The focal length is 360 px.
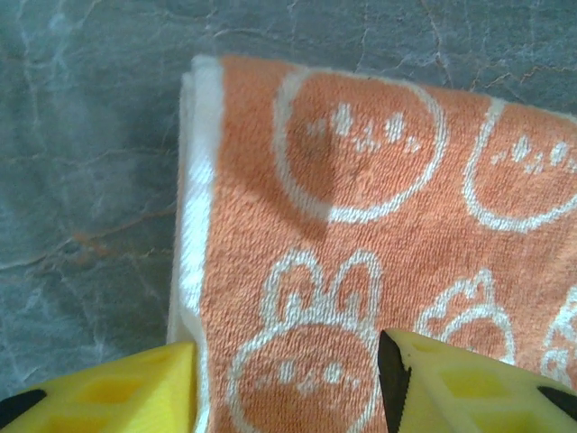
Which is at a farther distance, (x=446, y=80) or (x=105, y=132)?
(x=446, y=80)

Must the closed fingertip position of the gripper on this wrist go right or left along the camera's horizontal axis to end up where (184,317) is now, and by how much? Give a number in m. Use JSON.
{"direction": "left", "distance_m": 0.027}

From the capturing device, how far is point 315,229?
0.097m

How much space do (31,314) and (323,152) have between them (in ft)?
0.299

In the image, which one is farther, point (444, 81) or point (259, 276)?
point (444, 81)

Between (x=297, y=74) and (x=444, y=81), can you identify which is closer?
(x=297, y=74)

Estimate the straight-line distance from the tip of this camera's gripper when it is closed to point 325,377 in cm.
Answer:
2.1

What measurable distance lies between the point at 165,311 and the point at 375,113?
0.272 ft

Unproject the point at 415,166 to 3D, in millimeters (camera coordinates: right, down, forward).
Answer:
(36, -14, 97)

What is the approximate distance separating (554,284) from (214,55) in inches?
5.37

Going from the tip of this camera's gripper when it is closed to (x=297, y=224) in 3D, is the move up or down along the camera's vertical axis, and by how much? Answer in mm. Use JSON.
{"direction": "up", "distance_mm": 33}

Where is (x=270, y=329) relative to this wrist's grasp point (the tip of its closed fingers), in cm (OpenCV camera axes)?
(-0.5, -0.3, 0.5)

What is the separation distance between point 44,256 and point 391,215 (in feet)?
0.316

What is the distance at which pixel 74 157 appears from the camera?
0.092 meters

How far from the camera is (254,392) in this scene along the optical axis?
102mm

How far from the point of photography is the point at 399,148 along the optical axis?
0.094 meters

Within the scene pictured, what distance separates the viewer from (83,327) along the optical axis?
10.2 cm

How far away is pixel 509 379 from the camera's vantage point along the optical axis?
65 mm

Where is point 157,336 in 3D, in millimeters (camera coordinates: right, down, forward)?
(-39, 37, 108)

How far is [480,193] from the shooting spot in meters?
0.106

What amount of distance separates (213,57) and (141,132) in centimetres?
2.8

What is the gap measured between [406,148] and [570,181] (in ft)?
0.202

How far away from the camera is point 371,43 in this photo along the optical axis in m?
0.107

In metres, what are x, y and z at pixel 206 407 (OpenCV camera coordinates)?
(-0.022, 0.052, 0.097)

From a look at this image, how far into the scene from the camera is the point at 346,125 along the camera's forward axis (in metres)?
0.089
